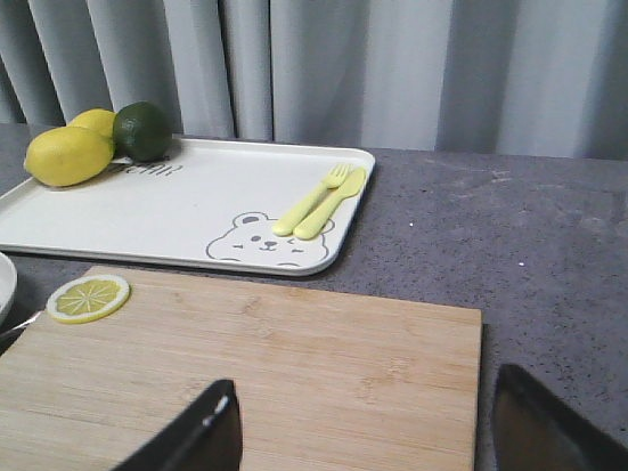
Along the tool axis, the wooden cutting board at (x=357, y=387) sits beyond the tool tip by 0.207m.
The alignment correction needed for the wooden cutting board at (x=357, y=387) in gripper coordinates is 0.006m to the left and 0.129m down.
